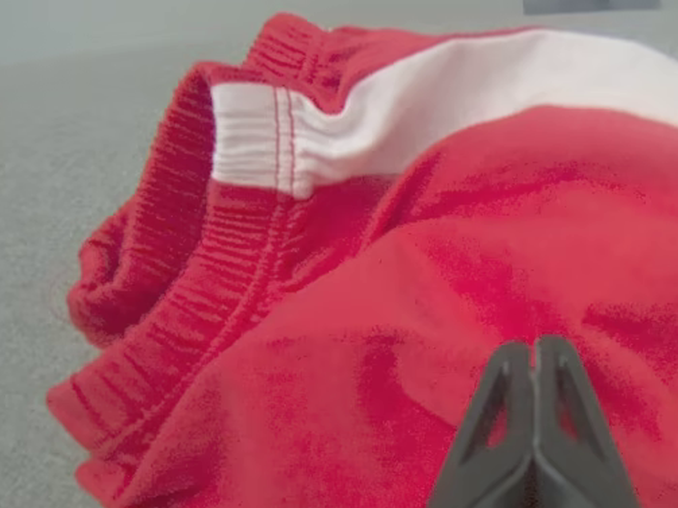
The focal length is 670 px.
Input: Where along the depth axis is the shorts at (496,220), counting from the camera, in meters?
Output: About 0.126 m
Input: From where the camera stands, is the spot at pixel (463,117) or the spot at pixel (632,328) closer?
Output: The spot at pixel (632,328)
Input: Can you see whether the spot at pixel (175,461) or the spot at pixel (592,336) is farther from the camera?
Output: The spot at pixel (175,461)
